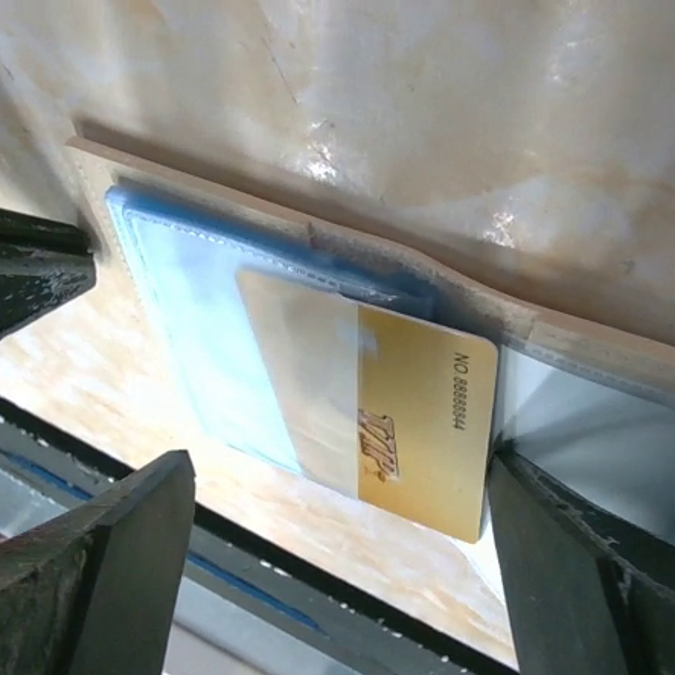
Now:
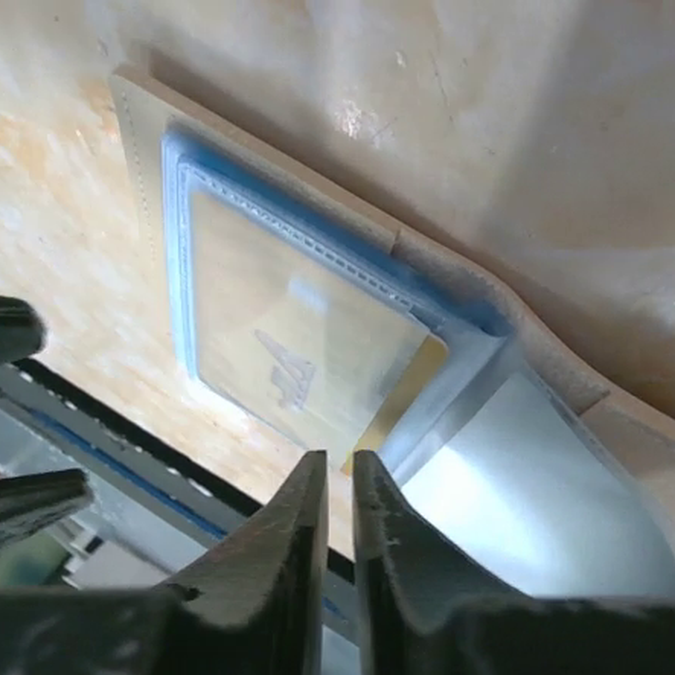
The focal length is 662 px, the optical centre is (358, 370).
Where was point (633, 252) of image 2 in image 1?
[463, 201]
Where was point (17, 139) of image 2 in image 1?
out of view
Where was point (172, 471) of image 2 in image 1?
hidden
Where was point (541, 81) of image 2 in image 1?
[353, 54]
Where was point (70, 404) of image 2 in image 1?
[42, 441]
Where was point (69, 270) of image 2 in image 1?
hidden
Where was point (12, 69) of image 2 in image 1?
out of view
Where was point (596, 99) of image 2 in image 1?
[398, 65]
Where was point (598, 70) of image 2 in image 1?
[392, 39]
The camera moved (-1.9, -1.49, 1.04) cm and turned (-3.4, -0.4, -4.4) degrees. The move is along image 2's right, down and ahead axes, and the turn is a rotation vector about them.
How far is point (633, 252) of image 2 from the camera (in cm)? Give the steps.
Match in image 1: (463, 201)
Lens distortion: small
Corrected for the turn = (463, 201) rotated by (3.4, 0.4, 4.4) degrees = (484, 167)
Parallax in x = 484 - 633 = -149 px
Pixels from centre = 484 - 358 = 126 px
Depth = (focal length × move right - pixels from centre × move ahead) / parallax = (662 × (-1.9) - 126 × 1.04) / (-149) = (-1257.8 - 131.04) / (-149) = -1388.84 / (-149) = 9.3 cm
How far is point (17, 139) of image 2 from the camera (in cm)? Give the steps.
Match in image 1: out of view, so can't triangulate
Depth ≈ 16.6 cm
